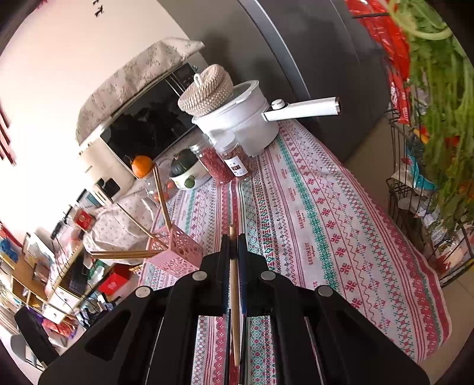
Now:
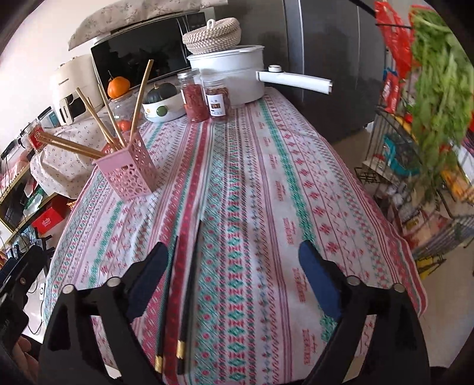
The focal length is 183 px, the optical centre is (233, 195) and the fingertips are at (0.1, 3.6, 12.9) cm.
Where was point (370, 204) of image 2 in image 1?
[397, 243]
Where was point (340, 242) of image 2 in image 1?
[364, 296]
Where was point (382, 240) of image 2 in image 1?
[407, 283]
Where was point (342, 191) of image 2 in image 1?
[367, 239]
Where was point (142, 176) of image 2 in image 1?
[190, 262]
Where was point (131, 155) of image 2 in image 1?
[175, 252]
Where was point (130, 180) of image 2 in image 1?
[182, 267]
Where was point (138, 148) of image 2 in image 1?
[179, 240]
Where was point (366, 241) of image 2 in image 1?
[389, 290]
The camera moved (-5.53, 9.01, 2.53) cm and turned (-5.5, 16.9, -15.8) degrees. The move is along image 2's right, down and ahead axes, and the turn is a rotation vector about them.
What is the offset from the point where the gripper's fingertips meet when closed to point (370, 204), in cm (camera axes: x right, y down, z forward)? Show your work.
Same point in image 1: (397, 243)
Lens distortion: too large to triangulate
Depth ≈ 21.6 cm
Right of the camera ≈ 20.3 cm
Down from the camera ≈ 1.3 cm
From the fingertips = (right, down, depth) − fingertips = (20.3, 1.3, 21.6) − (0.1, 3.6, 12.9) = (20.2, -2.3, 8.7) cm
Would the fingertips close on that exact spot? no
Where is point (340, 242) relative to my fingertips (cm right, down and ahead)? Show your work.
Same point in image 1: (364, 296)
Lens distortion: too large to triangulate
Depth ≈ 18.7 cm
Right of the camera ≈ 12.8 cm
Down from the camera ≈ 5.6 cm
From the fingertips = (right, down, depth) − fingertips = (12.8, 5.6, 18.7) − (0.1, 3.6, 12.9) = (12.7, 2.0, 5.8) cm
Would the fingertips close on that exact spot? no
